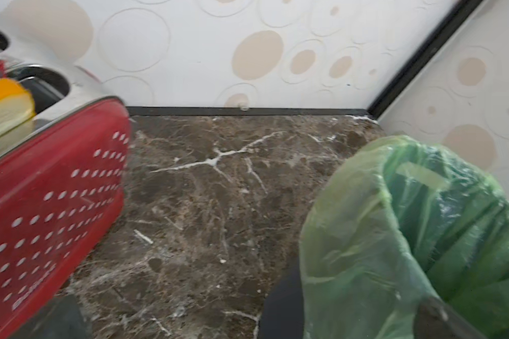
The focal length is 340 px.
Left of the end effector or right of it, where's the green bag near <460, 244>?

right

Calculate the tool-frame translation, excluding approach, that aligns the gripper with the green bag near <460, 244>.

right 8.7 in / down 6.9 in

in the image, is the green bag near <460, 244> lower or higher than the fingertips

higher

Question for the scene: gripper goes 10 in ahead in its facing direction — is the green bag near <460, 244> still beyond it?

nope

